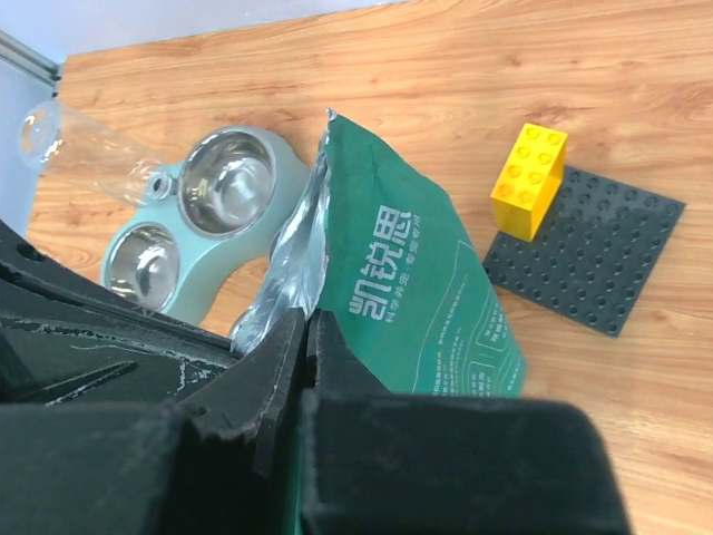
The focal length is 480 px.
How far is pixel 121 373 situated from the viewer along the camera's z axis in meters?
0.145

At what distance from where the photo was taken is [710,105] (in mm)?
430

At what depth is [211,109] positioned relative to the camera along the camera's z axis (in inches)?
24.72

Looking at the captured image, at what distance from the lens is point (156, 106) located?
2.182ft

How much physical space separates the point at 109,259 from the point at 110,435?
2.039 feet

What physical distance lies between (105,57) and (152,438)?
86.1 centimetres

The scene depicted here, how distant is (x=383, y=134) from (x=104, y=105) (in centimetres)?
46.5

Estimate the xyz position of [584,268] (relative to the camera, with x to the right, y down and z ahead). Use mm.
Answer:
(199, 0, 433)

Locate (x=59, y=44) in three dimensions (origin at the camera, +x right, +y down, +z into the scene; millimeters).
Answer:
(-479, -360, 728)

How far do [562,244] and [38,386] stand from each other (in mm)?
417

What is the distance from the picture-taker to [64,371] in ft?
0.469

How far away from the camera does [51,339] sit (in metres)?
0.138

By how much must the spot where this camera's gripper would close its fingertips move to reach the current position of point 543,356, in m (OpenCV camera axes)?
(0.183, 0.062, 0.292)

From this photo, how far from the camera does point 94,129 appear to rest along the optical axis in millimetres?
465

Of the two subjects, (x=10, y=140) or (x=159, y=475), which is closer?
(x=159, y=475)

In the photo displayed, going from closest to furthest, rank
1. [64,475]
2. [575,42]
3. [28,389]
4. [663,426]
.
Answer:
[64,475] → [28,389] → [663,426] → [575,42]

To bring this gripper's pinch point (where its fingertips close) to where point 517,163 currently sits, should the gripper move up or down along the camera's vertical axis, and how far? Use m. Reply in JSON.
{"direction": "up", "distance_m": 0.096}

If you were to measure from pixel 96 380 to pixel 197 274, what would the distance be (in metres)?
0.405

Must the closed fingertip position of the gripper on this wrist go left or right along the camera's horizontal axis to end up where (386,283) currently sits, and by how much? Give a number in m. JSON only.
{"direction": "right", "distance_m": 0.026}

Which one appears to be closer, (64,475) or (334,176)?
(64,475)

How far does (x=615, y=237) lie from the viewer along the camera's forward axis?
42.9cm

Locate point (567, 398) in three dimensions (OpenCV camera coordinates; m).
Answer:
(0.182, 0.114, 0.428)

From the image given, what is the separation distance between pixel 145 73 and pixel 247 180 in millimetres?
288

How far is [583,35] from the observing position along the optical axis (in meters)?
0.477

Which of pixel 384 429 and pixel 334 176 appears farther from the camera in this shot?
pixel 334 176

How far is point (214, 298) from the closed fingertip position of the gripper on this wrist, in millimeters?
452

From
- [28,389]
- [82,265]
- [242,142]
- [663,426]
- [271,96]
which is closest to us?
[28,389]
